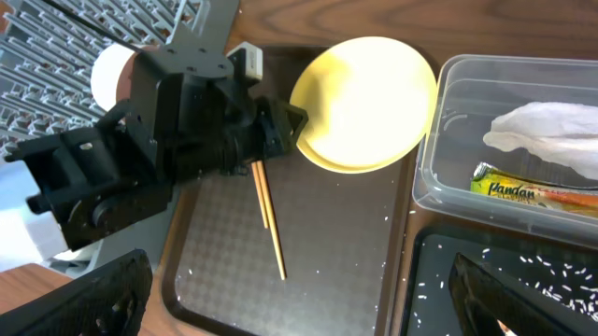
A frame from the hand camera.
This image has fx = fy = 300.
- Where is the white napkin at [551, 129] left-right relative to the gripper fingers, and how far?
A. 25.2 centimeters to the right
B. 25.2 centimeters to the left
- A
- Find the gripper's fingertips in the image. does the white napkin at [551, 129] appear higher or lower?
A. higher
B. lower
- A
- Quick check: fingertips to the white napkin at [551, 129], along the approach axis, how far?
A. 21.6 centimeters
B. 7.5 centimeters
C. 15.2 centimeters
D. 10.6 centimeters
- A
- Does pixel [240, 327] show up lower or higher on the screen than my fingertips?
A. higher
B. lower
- B
